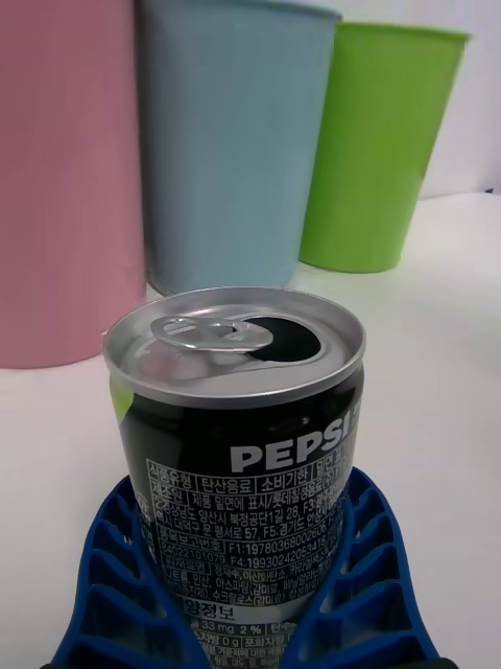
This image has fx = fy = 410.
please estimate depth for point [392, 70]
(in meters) about 0.346 m
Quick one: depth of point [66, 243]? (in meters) about 0.248 m
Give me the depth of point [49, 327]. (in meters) about 0.270 m
